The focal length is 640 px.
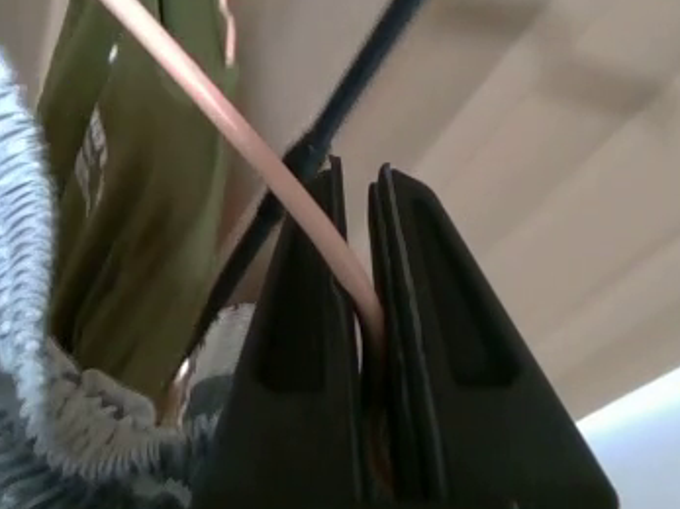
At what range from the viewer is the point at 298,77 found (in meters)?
0.812

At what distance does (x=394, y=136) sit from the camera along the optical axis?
916 millimetres

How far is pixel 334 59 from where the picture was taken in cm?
78.8

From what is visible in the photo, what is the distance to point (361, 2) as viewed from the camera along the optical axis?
2.371 ft

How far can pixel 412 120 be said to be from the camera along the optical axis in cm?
89.0
